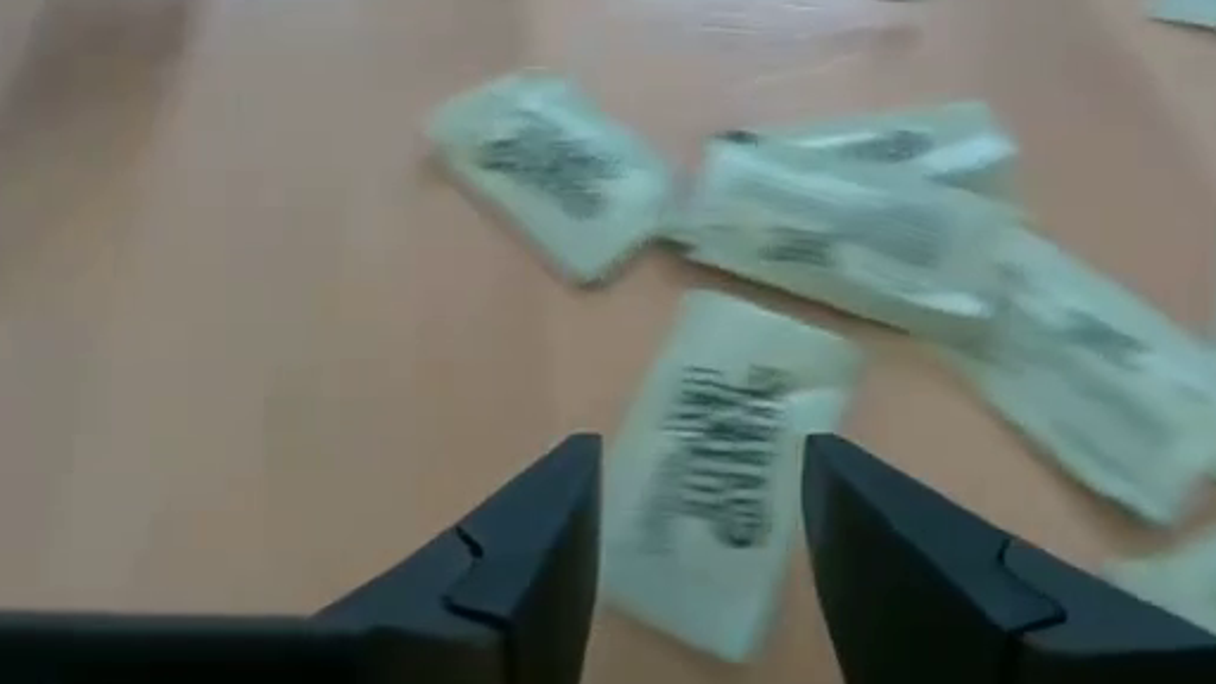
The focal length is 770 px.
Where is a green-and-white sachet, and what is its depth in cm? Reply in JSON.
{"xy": [554, 165], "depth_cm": 17.3}
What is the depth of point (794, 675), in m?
0.116
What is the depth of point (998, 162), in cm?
16.3
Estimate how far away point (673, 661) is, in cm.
11.8
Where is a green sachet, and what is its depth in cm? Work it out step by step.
Location: (744, 390)
Opposite edges: (658, 628), (769, 312)
Span in the image = sqrt((769 - 658)^2 + (628 - 312)^2) = 335 px
True span: about 6.2 cm
Depth = focal length * true span / span in the image = 770 * 6.2 / 335 = 14.3 cm
